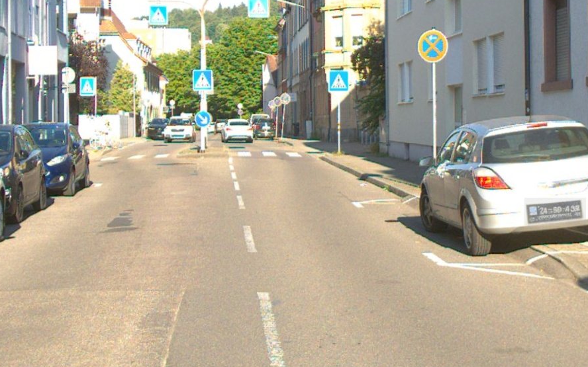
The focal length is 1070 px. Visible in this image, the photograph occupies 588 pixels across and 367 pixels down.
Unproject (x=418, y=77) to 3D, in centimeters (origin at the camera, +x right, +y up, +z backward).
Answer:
(389, 314, -3322)

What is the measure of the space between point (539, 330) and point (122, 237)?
24.2 ft

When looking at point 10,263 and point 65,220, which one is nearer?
point 10,263

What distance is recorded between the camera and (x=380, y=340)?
7.51 meters

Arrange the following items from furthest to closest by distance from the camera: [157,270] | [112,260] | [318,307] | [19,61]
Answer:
[19,61], [112,260], [157,270], [318,307]

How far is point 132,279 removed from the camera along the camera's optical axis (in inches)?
405

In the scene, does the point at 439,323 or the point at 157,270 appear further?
the point at 157,270

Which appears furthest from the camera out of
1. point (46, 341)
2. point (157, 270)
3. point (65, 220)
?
point (65, 220)

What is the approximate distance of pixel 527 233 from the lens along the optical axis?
13488 mm

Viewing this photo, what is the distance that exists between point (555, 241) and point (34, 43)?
97.1 feet

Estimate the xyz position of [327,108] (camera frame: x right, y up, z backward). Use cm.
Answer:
(199, 426, -6383)

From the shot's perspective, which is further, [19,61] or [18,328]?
[19,61]

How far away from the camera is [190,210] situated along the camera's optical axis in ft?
58.9

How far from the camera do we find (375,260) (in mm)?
11726

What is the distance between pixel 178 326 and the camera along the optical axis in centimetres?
806

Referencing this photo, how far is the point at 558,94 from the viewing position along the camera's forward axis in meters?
19.2

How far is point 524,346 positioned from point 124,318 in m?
3.09

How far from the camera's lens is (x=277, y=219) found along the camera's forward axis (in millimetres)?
16571

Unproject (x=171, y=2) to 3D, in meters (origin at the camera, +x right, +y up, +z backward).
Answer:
(-5.43, 7.64, -46.98)

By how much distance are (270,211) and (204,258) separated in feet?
20.3

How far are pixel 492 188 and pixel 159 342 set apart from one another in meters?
5.36

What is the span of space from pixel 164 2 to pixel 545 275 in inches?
1502

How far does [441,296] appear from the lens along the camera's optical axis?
9.46 m
